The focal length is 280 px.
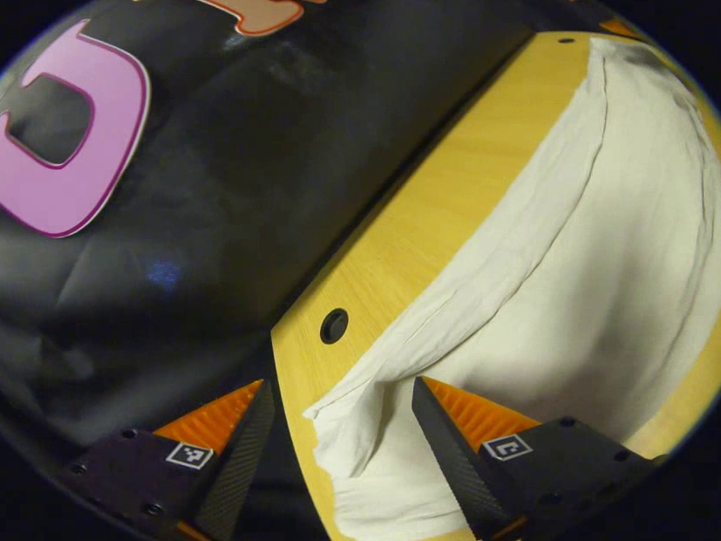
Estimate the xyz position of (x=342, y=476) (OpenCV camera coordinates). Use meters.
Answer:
(-0.011, 0.211, 0.185)

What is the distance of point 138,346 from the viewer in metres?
0.324

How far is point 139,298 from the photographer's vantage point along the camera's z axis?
307 mm

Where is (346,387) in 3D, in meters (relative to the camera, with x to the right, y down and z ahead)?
(-0.012, 0.133, 0.256)

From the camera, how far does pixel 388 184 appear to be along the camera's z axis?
0.437 metres

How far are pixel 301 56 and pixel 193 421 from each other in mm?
442

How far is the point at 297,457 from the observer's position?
0.799 ft

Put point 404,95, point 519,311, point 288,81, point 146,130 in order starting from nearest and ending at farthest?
point 519,311 < point 146,130 < point 288,81 < point 404,95

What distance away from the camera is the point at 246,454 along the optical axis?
81 mm

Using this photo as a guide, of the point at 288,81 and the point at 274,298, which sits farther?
the point at 274,298

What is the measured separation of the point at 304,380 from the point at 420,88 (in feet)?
1.746

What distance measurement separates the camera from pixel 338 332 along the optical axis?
1.079 feet

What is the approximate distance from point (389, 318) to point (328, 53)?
41.0cm

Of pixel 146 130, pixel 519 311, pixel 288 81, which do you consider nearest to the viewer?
pixel 519 311

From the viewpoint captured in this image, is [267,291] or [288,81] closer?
[288,81]

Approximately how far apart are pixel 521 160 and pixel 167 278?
48.3 centimetres

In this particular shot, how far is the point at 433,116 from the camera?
41.2cm

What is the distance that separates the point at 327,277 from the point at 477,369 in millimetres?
290

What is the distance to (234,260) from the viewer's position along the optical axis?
1.215 ft

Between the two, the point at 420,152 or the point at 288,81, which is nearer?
the point at 288,81

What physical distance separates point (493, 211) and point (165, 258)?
40.3 cm

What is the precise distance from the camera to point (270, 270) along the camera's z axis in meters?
0.409

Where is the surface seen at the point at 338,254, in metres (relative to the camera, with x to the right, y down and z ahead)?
(-0.034, -0.029, 0.438)
